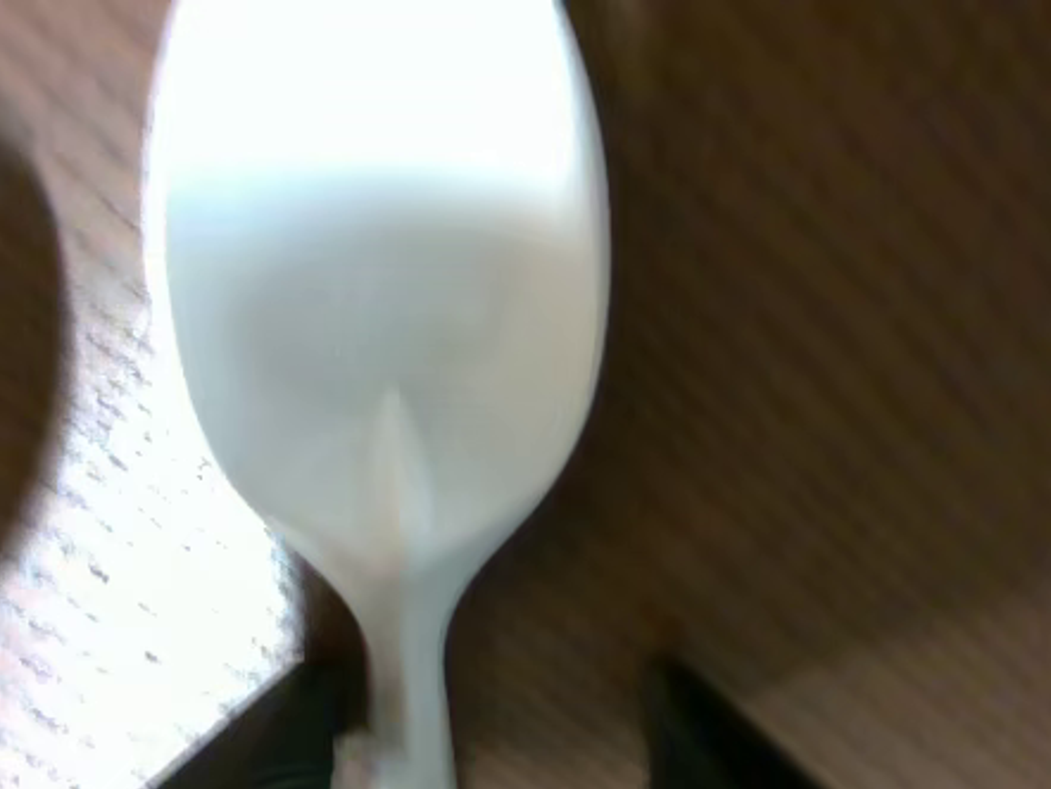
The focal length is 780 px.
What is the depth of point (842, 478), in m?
0.084
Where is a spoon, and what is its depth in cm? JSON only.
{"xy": [376, 205], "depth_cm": 6.6}
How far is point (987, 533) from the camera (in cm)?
8.7
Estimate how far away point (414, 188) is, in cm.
6.5
